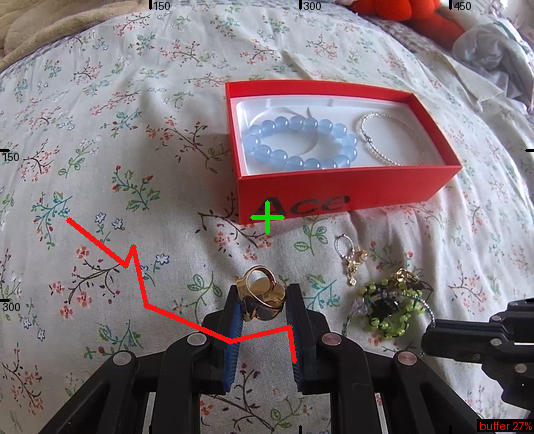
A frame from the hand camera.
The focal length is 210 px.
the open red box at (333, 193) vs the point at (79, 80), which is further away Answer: point at (79, 80)
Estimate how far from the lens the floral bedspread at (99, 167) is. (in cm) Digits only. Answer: 16.9
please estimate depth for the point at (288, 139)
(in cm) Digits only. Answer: 16.9
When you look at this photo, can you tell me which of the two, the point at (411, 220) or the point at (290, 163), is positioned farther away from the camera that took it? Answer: point at (411, 220)
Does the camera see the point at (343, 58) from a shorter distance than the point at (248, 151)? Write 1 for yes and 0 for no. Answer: 0
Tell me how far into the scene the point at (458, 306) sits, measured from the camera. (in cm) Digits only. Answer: 15.1
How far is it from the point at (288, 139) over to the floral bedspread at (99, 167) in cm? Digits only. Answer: 15.8
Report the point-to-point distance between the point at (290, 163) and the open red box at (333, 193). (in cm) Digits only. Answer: 3.5
